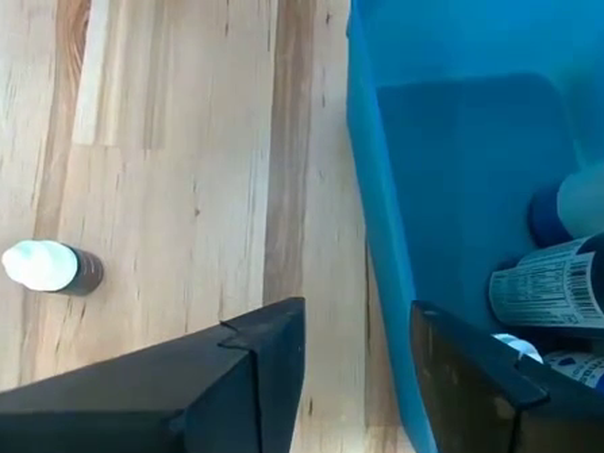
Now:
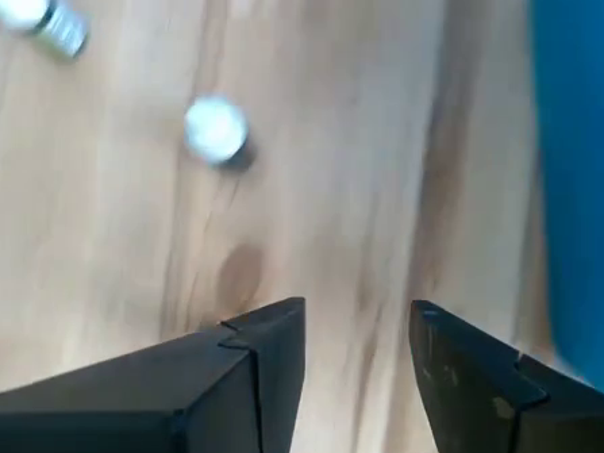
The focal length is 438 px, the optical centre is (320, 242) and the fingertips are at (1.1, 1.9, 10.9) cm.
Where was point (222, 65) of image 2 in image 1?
[66, 191]
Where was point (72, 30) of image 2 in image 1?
out of view
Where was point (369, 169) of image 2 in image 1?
[216, 273]
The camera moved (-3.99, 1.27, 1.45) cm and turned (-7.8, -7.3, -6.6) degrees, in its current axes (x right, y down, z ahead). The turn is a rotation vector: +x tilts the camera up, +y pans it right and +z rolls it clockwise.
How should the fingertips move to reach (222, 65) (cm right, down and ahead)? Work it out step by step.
Match in image 1: (66, 191)
Lens distortion: small
Corrected for the turn = (66, 191) rotated by (7.8, 7.3, 6.6) degrees = (140, 109)
Parallax in x = 140 − 222 = -82 px
Pixels from centre = 140 − 320 = -180 px
Depth = (focal length × move right − pixels from centre × move ahead) / parallax = (438 × (-3.99) − (-180) × 1.45) / (-82) = (-1747.62 − (-261)) / (-82) = -1486.62 / (-82) = 18.1 cm
Right of the camera = (x − centre x) × depth / focal length = (222 − 320) × 18.1 / 438 = -4.0 cm
Down from the camera = (y − centre y) × depth / focal length = (65 − 242) × 18.1 / 438 = -7.3 cm
From the fingertips = (right, down, depth) − fingertips = (-4.0, -7.3, 18.1) − (1.1, 1.9, 10.9) = (-5.1, -9.2, 7.2) cm
Between the fingers? no
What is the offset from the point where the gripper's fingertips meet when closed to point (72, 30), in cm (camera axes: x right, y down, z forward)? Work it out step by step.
Match in image 1: out of view, so can't triangulate
Depth ≈ 17.3 cm
Right of the camera ≈ -10.0 cm
Down from the camera ≈ -8.5 cm
From the fingertips = (right, down, depth) − fingertips = (-10.0, -8.5, 17.3) − (1.1, 1.9, 10.9) = (-11.1, -10.4, 6.4) cm
Between the fingers? no
